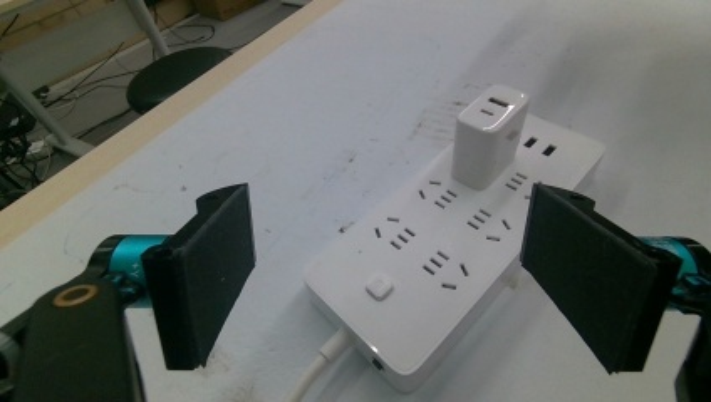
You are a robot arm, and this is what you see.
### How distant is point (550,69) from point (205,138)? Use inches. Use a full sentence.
In the real scene, point (205,138) and point (550,69) are separated by 14.3 inches, point to point.

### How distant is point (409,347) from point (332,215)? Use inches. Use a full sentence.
In the real scene, point (332,215) and point (409,347) are separated by 5.0 inches, point to point.

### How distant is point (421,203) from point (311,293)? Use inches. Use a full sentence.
In the real scene, point (311,293) and point (421,203) are separated by 3.6 inches, point to point.

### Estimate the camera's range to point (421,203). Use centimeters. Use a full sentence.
Seen from the camera, point (421,203) lies at a depth of 23.8 centimeters.

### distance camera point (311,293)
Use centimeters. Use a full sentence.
In camera coordinates, point (311,293) has a depth of 21.3 centimeters.

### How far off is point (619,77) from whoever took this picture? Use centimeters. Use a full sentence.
Seen from the camera, point (619,77) lies at a depth of 35.2 centimeters.

